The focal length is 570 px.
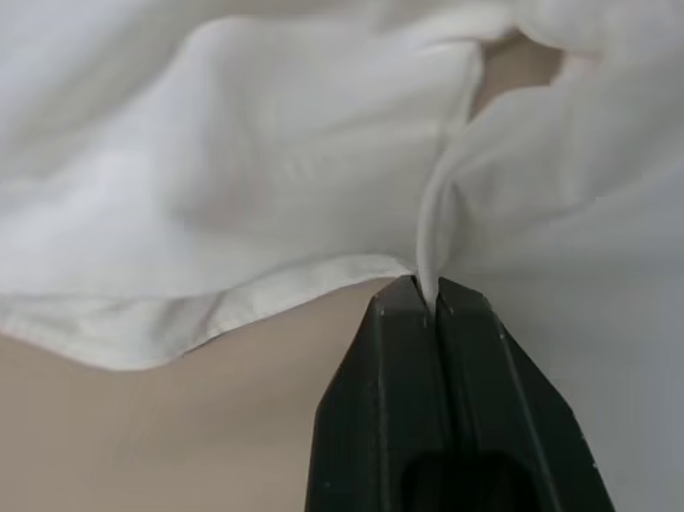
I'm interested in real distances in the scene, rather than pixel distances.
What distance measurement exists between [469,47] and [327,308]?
0.204 ft

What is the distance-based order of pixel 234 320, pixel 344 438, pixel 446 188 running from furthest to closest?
pixel 234 320, pixel 446 188, pixel 344 438

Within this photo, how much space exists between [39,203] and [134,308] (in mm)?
38

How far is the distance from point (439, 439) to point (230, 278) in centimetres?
8.1

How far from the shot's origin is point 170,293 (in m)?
0.135

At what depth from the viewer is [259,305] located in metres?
0.131

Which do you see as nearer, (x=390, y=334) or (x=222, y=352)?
(x=390, y=334)

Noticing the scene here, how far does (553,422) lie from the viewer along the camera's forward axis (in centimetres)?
6.2

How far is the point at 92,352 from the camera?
146 mm

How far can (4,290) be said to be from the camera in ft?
0.484

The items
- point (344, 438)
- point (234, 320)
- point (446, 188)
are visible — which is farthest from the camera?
point (234, 320)

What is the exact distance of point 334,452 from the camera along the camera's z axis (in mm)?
61

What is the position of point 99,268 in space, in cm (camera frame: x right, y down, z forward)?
(-5.9, 0.3, 13.9)

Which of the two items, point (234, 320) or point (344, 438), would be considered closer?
point (344, 438)

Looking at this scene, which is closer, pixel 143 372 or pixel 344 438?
pixel 344 438

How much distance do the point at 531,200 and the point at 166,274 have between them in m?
0.084

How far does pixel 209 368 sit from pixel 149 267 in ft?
0.094

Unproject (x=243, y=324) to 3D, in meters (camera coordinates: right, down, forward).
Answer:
(-0.023, 0.016, 0.133)

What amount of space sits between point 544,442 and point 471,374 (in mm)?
11

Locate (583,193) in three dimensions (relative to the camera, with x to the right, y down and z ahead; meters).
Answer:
(0.042, -0.011, 0.097)

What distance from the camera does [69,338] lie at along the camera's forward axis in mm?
148

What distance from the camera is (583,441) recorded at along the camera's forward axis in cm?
6.1

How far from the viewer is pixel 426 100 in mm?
115
